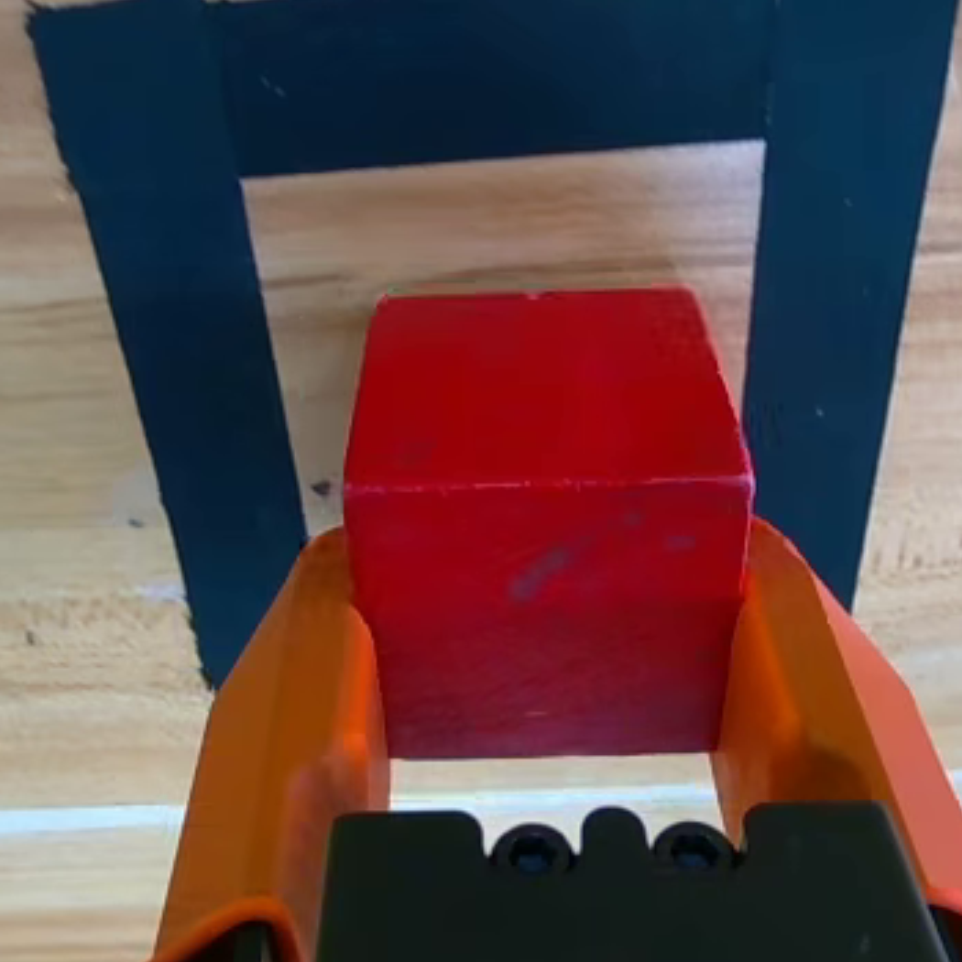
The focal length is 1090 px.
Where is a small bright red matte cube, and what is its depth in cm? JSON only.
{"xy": [545, 449], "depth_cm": 10.6}
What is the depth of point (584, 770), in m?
0.187
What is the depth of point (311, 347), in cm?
14.1
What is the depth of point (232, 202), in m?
0.131
